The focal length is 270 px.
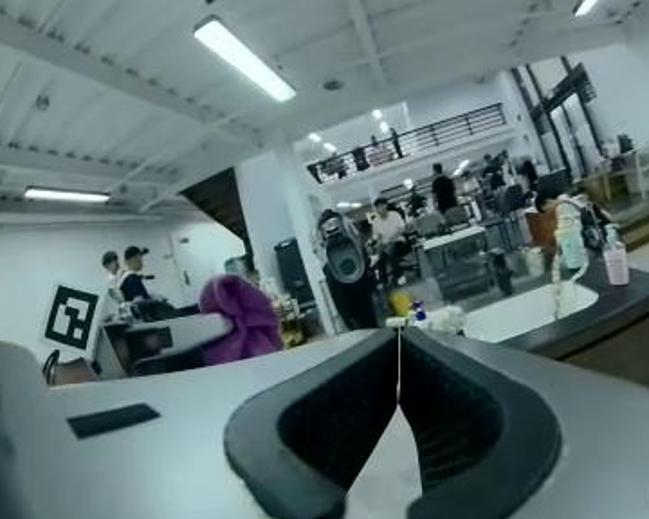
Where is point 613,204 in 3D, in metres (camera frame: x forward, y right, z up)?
(2.628, 4.299, 0.599)

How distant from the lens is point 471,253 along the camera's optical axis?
9.925 feet

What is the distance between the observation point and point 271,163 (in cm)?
387.7

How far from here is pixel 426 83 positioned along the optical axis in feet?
8.96

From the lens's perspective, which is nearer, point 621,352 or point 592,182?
point 621,352

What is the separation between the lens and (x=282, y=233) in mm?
4033

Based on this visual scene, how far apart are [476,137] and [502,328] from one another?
4238mm

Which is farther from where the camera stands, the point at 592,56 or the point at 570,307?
the point at 592,56

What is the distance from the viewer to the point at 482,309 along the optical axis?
92.1cm

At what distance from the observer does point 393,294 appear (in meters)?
3.32

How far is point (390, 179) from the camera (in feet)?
13.72

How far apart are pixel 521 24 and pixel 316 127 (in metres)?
2.90

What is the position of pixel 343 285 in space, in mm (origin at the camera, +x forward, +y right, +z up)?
(2773, 181, -261)

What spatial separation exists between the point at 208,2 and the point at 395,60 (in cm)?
202.4

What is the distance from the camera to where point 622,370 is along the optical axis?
0.49m

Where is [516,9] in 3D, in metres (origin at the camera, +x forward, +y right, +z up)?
(1.560, 1.825, 2.492)

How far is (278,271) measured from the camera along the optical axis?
4.16 metres

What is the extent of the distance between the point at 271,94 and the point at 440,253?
2489 mm

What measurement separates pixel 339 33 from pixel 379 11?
0.40 m

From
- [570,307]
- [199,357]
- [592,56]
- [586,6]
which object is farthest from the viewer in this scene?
[592,56]

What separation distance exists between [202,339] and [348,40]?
2.69 meters

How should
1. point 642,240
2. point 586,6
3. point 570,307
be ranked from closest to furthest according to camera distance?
1. point 570,307
2. point 586,6
3. point 642,240
